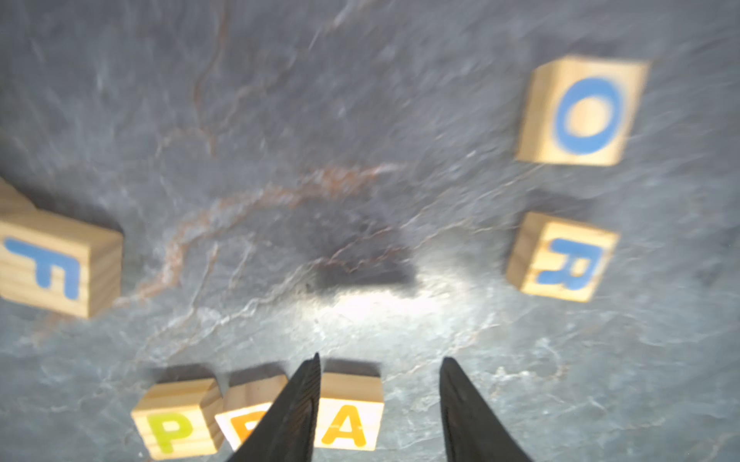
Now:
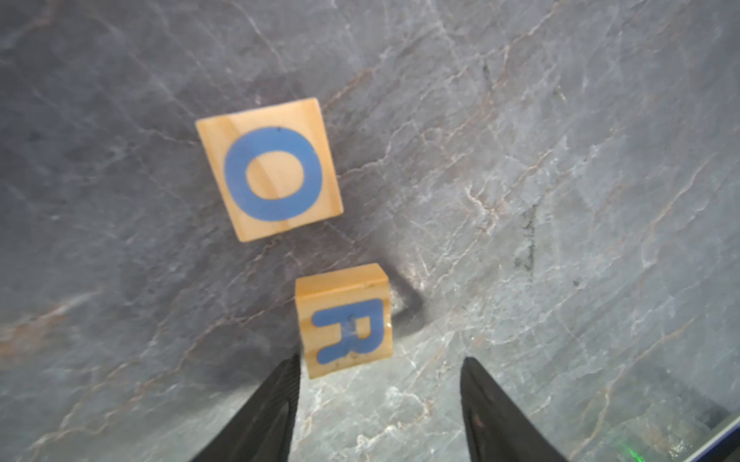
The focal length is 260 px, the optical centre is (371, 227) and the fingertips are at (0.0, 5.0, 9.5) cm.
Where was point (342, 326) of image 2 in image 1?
[566, 259]
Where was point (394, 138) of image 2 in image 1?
[655, 120]
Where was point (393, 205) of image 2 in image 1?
[624, 179]
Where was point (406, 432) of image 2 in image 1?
[535, 384]
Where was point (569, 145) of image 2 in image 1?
out of view
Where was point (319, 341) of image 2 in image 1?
[545, 263]
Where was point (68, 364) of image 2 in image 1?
[360, 212]
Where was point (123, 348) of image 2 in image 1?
[395, 216]
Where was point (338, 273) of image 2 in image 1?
[566, 219]
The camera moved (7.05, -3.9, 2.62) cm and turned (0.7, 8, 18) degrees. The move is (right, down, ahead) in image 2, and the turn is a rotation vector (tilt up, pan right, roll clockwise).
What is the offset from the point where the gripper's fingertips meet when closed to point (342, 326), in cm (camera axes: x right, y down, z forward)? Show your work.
Match in image 1: (566, 259)
Lens distortion: small
With the camera's turn undone = (566, 259) rotated by (-0.7, -8, -18) degrees = (516, 208)
Parallax in x = 516 - 342 = 174 px
Pixels from centre = 516 - 371 = 145 px
Depth = (focal length * move right - pixels from centre * move ahead) / parallax = (260 * 7.05 - 145 * 2.62) / 174 = (1833 - 379.9) / 174 = 1453.1 / 174 = 8.4 cm
Right of the camera: about -0.9 cm
Down from the camera: about 3.0 cm
Offset = (right, down, depth) - fingertips = (-0.9, 3.0, 8.4) - (0.0, 5.0, 9.5) = (-0.9, -2.0, -1.1) cm
Between the fingers? no
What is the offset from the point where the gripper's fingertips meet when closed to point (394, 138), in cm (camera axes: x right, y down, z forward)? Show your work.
Match in image 1: (655, 120)
Lens distortion: small
With the camera's turn undone = (655, 120) rotated by (-0.7, -8, -18) degrees = (546, 69)
Parallax in x = 546 - 394 = 152 px
Pixels from centre = 546 - 371 = 175 px
Depth = (focal length * move right - pixels from centre * move ahead) / parallax = (260 * 7.05 - 175 * 2.62) / 152 = (1833 - 458.5) / 152 = 1374.5 / 152 = 9.0 cm
Right of the camera: about 0.8 cm
Down from the camera: about -2.9 cm
Offset = (right, down, depth) - fingertips = (0.8, -2.9, 9.0) - (0.0, 5.0, 9.5) = (0.8, -7.9, -0.5) cm
Between the fingers? no
